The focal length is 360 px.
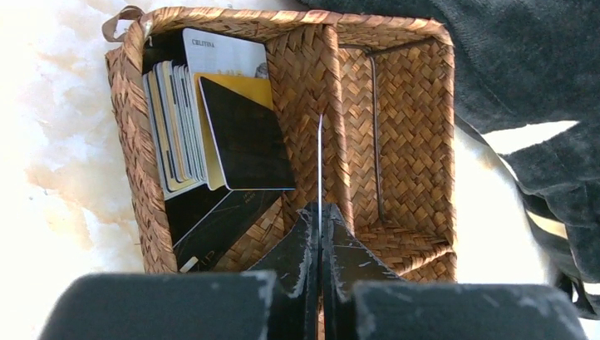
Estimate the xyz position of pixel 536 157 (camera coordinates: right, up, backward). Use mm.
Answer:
(211, 11, -305)

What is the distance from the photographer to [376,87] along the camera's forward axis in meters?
0.291

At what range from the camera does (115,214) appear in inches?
8.13

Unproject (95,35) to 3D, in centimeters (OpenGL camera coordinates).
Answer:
(-10.8, 7.1, -19.3)

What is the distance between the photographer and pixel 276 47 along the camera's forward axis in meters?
0.224

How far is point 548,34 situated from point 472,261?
27.7cm

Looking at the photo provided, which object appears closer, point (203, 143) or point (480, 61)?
point (203, 143)

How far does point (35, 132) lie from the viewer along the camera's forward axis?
185mm

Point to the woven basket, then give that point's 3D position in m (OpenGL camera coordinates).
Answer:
(296,20), at (-0.002, 0.070, -0.166)

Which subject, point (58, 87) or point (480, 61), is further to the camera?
point (480, 61)

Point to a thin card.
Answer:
(320, 157)

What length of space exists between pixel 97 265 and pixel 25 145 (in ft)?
0.237

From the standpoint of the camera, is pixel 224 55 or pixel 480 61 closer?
pixel 224 55

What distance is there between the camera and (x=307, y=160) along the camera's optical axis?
22.0 centimetres

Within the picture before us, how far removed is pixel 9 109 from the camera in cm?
17.9

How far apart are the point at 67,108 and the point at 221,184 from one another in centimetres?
8.9

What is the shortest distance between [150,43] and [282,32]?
75 mm

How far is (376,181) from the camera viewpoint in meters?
0.306

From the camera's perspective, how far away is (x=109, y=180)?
0.204 m
